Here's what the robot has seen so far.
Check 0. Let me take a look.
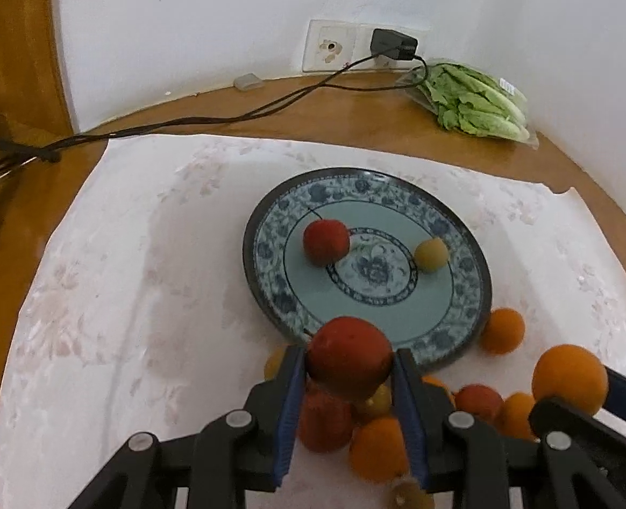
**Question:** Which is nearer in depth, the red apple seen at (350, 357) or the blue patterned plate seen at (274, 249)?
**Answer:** The red apple.

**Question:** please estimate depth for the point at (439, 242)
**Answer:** 223mm.

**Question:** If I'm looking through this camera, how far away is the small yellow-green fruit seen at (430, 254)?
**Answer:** 221mm.

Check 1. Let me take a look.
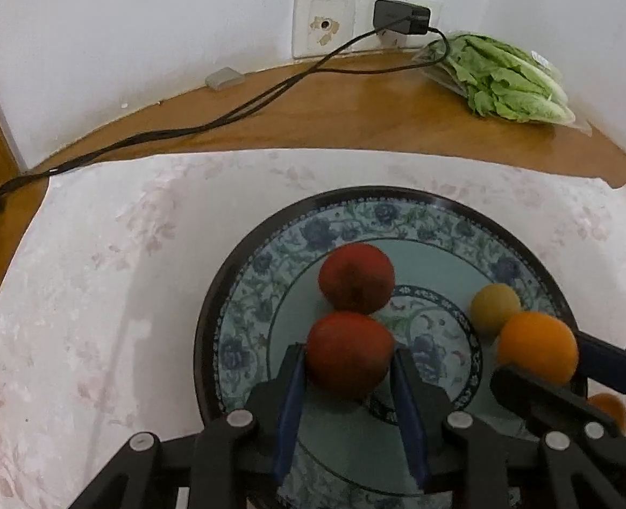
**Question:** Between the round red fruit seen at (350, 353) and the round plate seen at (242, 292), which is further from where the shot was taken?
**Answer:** The round plate.

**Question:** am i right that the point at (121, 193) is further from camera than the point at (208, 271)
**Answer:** Yes.

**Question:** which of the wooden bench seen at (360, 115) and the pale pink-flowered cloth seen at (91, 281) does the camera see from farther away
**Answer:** The wooden bench.

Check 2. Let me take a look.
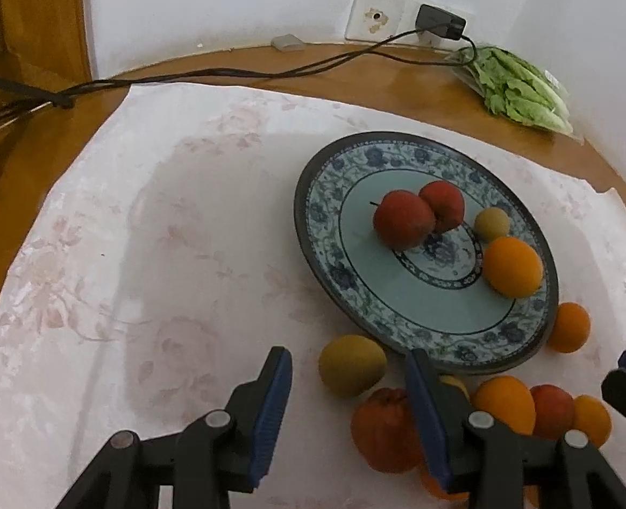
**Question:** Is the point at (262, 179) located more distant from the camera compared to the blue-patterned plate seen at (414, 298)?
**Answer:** Yes.

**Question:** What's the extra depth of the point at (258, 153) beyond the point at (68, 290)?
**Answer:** 80mm.

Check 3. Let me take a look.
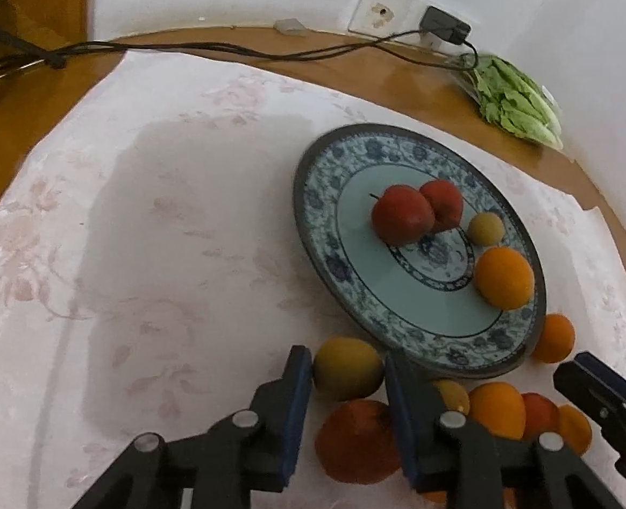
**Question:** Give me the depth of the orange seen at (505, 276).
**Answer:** 161mm.

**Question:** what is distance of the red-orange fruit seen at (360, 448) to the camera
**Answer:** 91mm.

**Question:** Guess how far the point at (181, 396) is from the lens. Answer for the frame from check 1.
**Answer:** 120mm.

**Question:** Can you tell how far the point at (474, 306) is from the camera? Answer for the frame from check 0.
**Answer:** 206mm.

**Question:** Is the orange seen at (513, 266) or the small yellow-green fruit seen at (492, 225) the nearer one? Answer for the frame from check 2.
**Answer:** The orange.

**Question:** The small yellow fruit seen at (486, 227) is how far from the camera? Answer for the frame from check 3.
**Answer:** 190mm.

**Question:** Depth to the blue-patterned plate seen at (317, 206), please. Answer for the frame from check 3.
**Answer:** 166mm.

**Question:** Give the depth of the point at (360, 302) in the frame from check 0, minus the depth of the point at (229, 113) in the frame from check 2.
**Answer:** -33mm.

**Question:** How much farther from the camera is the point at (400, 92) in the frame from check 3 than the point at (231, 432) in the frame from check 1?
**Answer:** 249mm.

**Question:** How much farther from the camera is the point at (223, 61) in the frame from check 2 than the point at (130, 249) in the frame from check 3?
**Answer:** 179mm.

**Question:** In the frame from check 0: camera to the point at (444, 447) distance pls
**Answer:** 66mm.

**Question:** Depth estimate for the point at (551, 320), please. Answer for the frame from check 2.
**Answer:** 153mm.

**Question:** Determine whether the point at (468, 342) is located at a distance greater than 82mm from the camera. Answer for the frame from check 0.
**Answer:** Yes.

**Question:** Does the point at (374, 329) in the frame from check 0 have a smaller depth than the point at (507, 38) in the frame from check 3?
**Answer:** Yes.

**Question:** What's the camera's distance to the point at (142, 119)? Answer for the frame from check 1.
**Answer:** 272mm.

